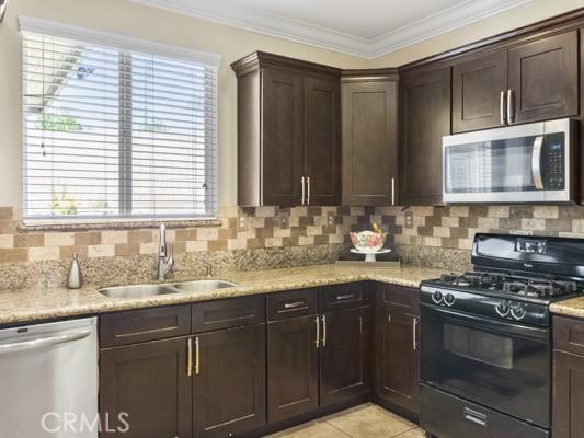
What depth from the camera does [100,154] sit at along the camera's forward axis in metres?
2.87

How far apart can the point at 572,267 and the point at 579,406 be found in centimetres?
85

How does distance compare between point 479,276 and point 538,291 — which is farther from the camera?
point 479,276

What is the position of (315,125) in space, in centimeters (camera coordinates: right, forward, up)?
(16, 335, 66)

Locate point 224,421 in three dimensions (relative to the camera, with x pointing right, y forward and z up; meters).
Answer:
(-0.37, 2.58, -1.10)

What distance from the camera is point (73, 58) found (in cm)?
279

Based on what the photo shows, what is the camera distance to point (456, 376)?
8.55ft

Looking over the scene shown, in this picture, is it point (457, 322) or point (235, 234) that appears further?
point (235, 234)

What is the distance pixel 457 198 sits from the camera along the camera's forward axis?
2969 mm

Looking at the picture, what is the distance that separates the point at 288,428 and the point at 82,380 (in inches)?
52.2

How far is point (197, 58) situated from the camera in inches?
125

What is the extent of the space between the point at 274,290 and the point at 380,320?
83cm

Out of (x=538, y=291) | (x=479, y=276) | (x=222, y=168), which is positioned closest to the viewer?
(x=538, y=291)

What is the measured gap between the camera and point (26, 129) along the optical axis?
8.66 ft

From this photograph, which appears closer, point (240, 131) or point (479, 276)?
point (479, 276)

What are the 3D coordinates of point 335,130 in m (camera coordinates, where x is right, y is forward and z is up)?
(0.32, 3.46, 0.64)

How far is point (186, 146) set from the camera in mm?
3188

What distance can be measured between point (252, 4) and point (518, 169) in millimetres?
2020

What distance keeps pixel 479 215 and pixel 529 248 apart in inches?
17.8

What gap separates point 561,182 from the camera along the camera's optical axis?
2.43m

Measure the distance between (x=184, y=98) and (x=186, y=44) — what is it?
1.15ft

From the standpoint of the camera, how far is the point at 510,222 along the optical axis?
3.06 meters

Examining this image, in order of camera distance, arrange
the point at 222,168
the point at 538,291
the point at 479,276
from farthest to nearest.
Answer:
the point at 222,168, the point at 479,276, the point at 538,291
